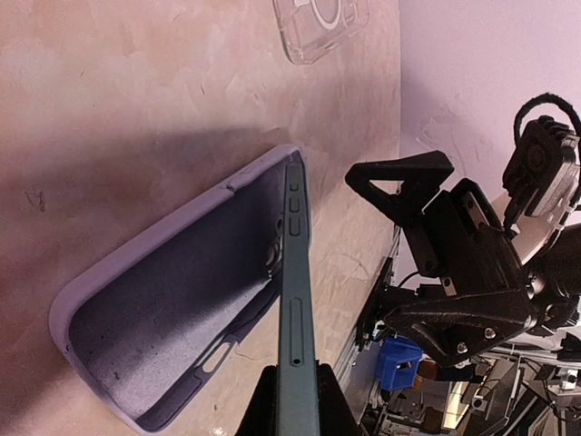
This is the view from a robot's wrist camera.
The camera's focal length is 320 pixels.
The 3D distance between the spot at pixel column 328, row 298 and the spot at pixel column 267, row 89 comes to 210 millimeters.
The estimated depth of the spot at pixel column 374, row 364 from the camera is 738 millimeters.
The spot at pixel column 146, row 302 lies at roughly 102 millimeters from the camera.
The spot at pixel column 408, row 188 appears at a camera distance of 221 millimeters.
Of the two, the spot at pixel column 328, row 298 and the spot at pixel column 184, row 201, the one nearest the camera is the spot at pixel column 184, row 201.
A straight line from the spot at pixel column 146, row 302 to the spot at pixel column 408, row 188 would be 187 millimeters long.
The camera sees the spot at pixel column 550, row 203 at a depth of 139 millimeters.
